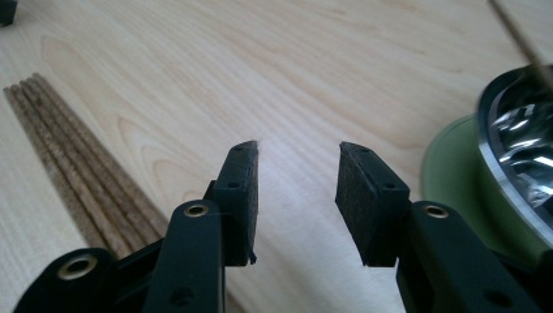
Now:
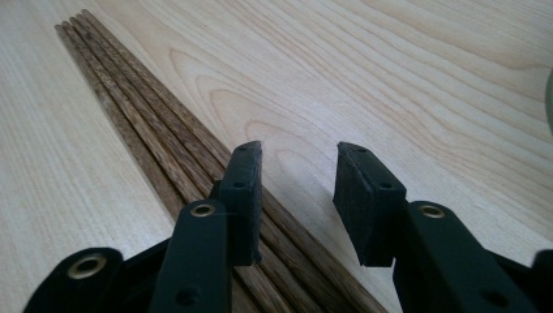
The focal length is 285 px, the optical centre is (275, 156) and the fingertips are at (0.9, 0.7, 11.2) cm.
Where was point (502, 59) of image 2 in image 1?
[394, 139]
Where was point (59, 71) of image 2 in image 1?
[4, 135]
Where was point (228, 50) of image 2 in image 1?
[173, 121]
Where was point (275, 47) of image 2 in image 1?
[214, 121]
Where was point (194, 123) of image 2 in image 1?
[137, 194]
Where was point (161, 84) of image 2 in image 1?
[107, 154]
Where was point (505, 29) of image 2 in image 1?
[397, 113]
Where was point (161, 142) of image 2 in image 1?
[105, 213]
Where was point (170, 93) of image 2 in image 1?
[115, 163]
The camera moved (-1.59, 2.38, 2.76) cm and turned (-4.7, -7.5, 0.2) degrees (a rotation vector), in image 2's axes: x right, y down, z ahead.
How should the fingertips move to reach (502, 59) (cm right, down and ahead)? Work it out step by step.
Match in image 1: (394, 139)
Lens distortion: small
Without the rotation = (394, 139) rotated by (4.7, 7.5, -0.2) degrees = (442, 113)
Parallax in x = 442 − 502 = -60 px
Pixels from centre = 442 − 275 = 167 px
Depth = (focal length × move right − pixels from centre × move ahead) / parallax = (285 × (-1.59) − 167 × 2.76) / (-60) = (-453.15 − 460.92) / (-60) = -914.07 / (-60) = 15.2 cm
Right of the camera ≈ 12.3 cm
Down from the camera ≈ -5.2 cm
From the fingertips = (right, down, depth) − fingertips = (12.3, -5.2, 15.2) − (0.9, 0.7, 11.2) = (11.4, -5.9, 4.0) cm
If I closed now, would that point be between the fingertips? no
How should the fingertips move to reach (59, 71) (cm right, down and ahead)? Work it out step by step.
Match in image 1: (4, 135)
Lens distortion: small
Without the rotation = (4, 135) rotated by (4.7, 7.5, -0.2) degrees = (65, 116)
Parallax in y = 116 − 71 = 45 px
Pixels from centre = 116 − 156 = -40 px
Depth = (focal length × move down − pixels from centre × move ahead) / parallax = (285 × 2.38 − (-40) × 2.76) / 45 = (678.3 − (-110.4)) / 45 = 788.7 / 45 = 17.5 cm
Right of the camera ≈ -13.5 cm
Down from the camera ≈ -5.3 cm
From the fingertips = (right, down, depth) − fingertips = (-13.5, -5.3, 17.5) − (0.9, 0.7, 11.2) = (-14.4, -6.0, 6.3) cm
If I closed now, would that point be between the fingertips? no
